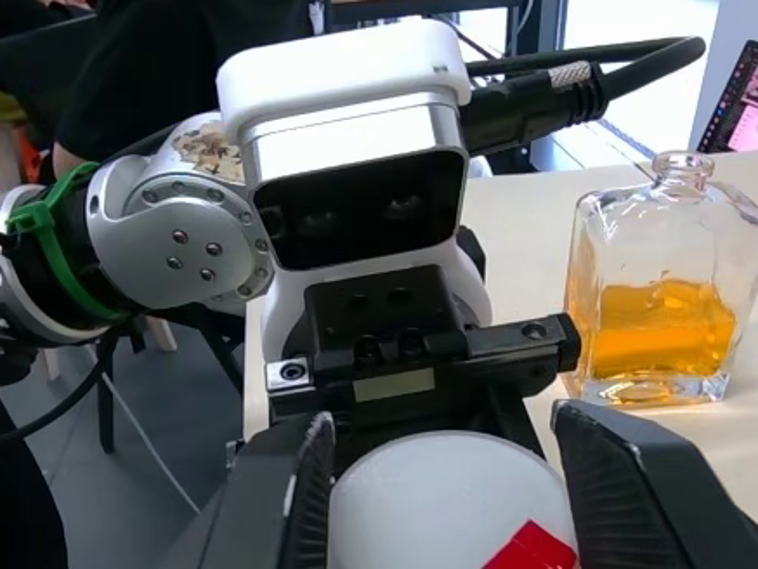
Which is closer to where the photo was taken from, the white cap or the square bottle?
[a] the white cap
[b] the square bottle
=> a
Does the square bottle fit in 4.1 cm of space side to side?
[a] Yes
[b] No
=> b
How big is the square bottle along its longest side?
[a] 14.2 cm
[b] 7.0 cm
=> a
